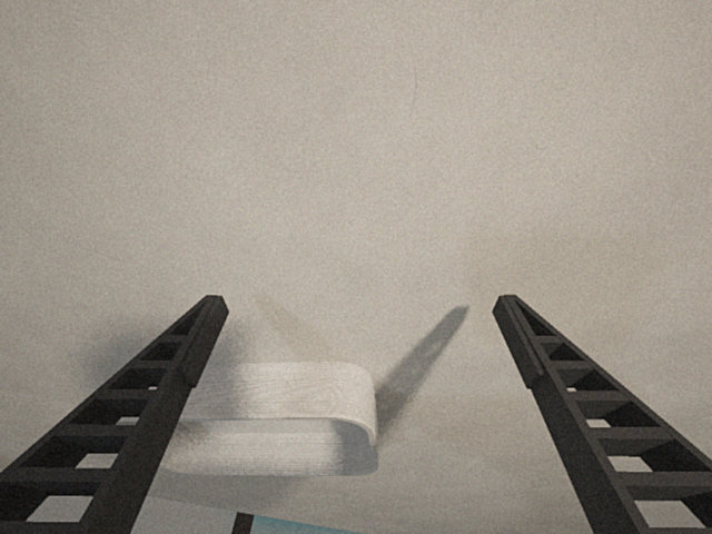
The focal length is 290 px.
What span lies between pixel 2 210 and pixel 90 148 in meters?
0.047

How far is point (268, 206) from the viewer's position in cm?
9.2

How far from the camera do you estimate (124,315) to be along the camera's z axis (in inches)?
5.10

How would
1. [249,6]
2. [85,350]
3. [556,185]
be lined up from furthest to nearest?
[85,350] > [556,185] > [249,6]

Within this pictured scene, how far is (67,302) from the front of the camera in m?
0.125

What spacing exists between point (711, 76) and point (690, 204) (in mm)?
37

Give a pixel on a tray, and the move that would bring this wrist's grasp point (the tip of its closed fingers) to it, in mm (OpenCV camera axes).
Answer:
(277, 438), offset (-56, 108, 99)

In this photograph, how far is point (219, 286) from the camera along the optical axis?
4.56 inches

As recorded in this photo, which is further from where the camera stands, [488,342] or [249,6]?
[488,342]

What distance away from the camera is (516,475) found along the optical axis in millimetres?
258

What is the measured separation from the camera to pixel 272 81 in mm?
70

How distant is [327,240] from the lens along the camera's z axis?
100 mm

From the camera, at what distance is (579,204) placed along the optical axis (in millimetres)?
88

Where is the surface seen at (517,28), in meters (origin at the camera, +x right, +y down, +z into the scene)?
(0.035, -0.052, 0.062)

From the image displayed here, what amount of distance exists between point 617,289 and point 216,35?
152 mm

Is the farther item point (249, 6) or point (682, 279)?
point (682, 279)

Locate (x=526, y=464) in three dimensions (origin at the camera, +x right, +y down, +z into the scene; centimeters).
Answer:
(14.2, 16.4, 23.9)

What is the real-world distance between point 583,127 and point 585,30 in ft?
0.070
